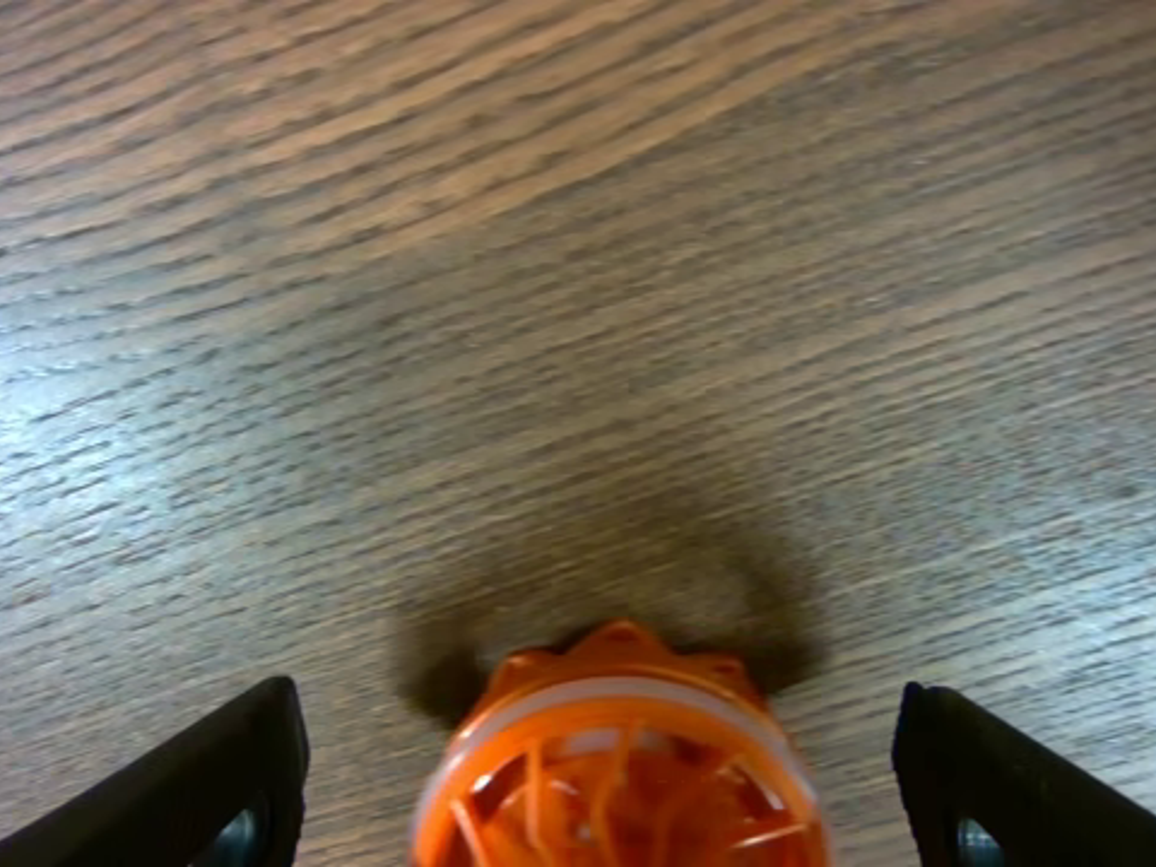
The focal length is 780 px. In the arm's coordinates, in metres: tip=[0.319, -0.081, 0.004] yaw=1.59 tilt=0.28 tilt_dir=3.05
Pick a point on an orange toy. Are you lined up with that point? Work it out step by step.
Orange toy: at (620, 767)
Going straight down, the gripper lands at: (619, 717)
Offset right in the picture ≈ 0.000 m
Offset up in the picture ≈ -0.001 m
Picture right, in the arm's axes = (cos(yaw), sin(yaw)) = (cos(1.59), sin(1.59)) = (-0.019, 1.000)
Picture up, in the arm's axes = (-sin(yaw), cos(yaw)) = (-1.000, -0.019)
Move = offset right × picture right + offset up × picture up = 0.000 × (-0.019, 1.000) + (-0.001) × (-1.000, -0.019) = (0.001, 0.000) m
New position = tip + move = (0.319, -0.081) + (0.001, 0.000) = (0.320, -0.081) m
Length of the move = √(0.001² + 0.000²) = 0.001 m
Lined up (within 0.02 m)? 0.001 < 0.02, so yes
